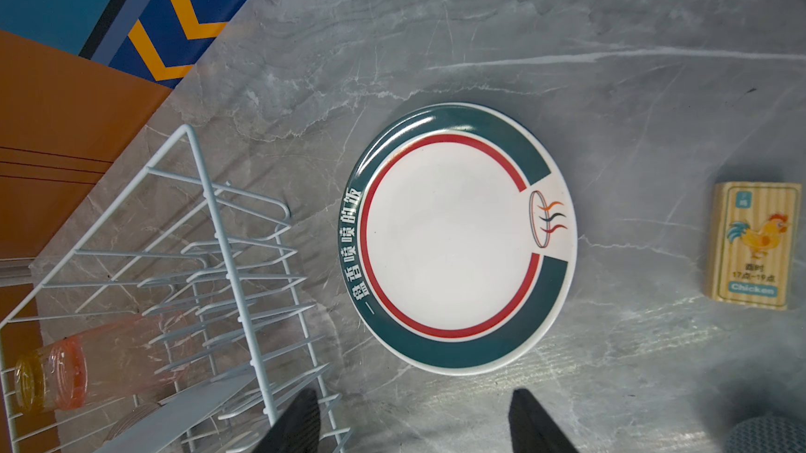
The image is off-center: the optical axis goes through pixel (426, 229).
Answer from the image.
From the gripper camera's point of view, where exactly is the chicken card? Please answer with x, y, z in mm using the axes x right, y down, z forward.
[171, -8, 160]
